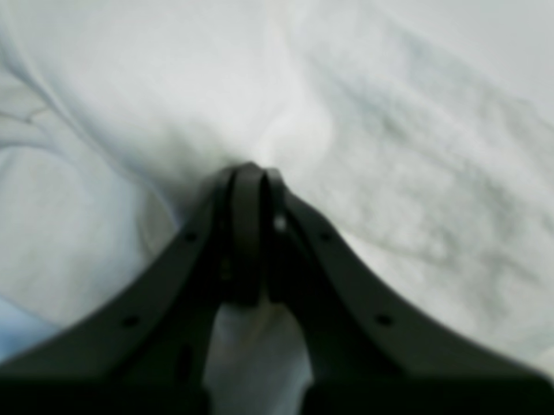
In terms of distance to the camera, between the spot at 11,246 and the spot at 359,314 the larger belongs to the spot at 11,246.
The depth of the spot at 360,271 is three inches.
